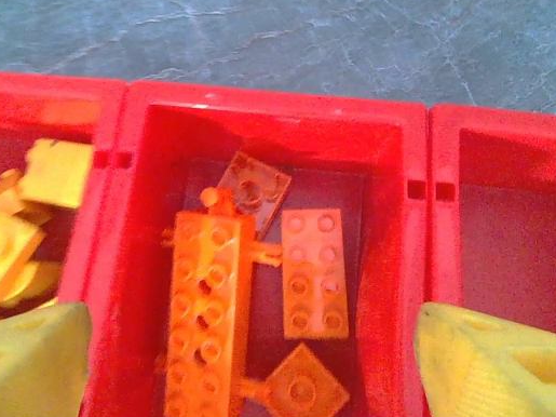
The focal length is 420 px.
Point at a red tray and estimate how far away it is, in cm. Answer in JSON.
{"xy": [352, 152], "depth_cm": 19.7}
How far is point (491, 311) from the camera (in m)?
0.210
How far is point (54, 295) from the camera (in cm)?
22.1
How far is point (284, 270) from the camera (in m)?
0.212
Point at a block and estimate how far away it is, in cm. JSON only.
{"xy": [314, 279], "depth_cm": 21.0}
